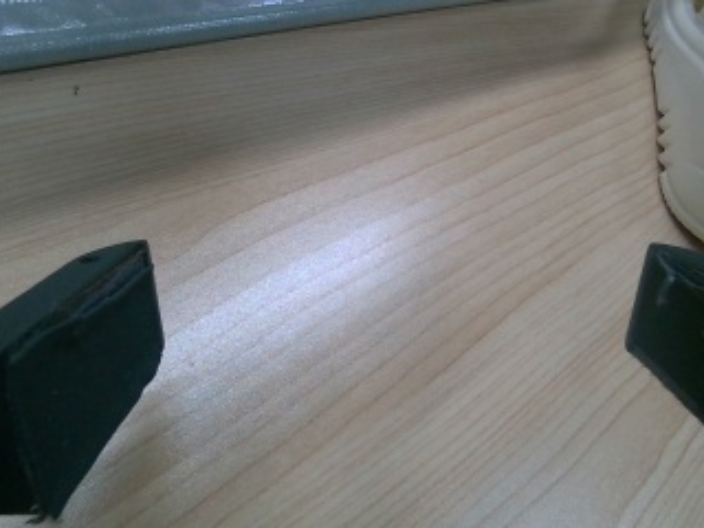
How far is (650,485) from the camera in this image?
14.9 centimetres

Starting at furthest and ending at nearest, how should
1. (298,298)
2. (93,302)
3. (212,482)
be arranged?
1. (298,298)
2. (212,482)
3. (93,302)

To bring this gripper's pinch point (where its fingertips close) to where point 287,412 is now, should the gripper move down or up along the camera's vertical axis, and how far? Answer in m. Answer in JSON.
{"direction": "down", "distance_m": 0.037}

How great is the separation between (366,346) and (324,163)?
6.9 cm

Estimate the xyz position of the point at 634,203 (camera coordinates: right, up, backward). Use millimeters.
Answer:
(133, 28, -219)

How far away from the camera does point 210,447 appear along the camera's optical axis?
0.12 meters

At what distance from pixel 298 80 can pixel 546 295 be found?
0.13 m

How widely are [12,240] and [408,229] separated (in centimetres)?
11.7

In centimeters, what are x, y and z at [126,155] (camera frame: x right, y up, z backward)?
(-7.0, 3.4, -15.0)

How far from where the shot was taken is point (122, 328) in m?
0.08

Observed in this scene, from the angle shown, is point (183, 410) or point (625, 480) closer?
point (183, 410)

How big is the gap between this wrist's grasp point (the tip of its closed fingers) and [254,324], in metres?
0.05

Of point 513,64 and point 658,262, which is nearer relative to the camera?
point 658,262

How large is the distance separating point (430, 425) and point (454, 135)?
0.12m

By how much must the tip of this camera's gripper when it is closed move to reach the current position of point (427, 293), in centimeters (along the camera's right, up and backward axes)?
(1.2, -0.8, -4.8)

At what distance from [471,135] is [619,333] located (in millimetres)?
100

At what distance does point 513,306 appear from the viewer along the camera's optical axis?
0.550ft

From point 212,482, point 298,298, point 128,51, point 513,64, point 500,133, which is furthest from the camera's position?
point 513,64

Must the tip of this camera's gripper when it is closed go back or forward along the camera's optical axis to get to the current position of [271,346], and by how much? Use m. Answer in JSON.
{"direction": "forward", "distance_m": 0.023}

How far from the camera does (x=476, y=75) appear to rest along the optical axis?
0.751 feet

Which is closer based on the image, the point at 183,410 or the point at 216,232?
the point at 183,410

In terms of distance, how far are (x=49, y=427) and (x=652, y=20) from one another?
1.300 feet

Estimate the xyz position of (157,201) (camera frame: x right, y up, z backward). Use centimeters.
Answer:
(-5.9, 1.9, -14.5)

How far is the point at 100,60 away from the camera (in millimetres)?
164

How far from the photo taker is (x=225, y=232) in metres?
0.15

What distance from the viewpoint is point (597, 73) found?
268 mm

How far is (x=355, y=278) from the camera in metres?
0.15
